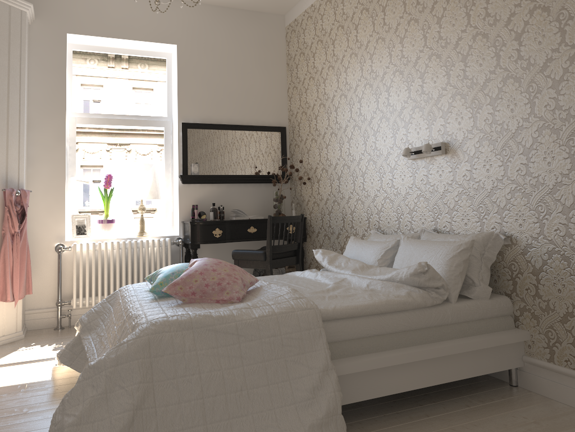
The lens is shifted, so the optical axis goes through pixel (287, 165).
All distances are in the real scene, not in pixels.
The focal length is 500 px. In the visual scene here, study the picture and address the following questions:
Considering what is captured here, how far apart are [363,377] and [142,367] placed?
91 centimetres

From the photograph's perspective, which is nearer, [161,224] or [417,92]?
[417,92]

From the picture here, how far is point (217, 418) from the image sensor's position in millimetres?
1689

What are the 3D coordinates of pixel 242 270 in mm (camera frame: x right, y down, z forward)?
(-213, 499, 2364)

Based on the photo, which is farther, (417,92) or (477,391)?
(417,92)

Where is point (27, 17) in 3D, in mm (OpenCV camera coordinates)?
(-2104, -1197, 4005)

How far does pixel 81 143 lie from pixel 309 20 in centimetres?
238

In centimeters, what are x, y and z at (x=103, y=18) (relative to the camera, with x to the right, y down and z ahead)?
(-165, -131, 443)

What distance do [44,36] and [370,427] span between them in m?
3.92

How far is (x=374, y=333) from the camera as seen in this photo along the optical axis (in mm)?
2153

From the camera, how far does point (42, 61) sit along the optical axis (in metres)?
4.20

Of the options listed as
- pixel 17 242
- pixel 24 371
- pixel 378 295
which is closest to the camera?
pixel 378 295

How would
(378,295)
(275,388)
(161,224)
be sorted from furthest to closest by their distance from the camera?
(161,224) > (378,295) > (275,388)

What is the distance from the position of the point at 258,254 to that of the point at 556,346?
2138 millimetres

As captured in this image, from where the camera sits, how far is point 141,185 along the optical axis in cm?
437

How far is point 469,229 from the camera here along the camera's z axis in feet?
9.05

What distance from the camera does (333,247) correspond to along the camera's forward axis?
418cm

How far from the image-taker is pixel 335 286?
8.41 ft

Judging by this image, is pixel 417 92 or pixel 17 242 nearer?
pixel 417 92

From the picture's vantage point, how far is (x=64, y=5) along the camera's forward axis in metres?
4.31

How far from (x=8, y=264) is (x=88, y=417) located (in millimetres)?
2428

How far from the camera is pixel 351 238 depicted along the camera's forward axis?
11.2 ft

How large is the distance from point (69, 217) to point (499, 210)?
355cm
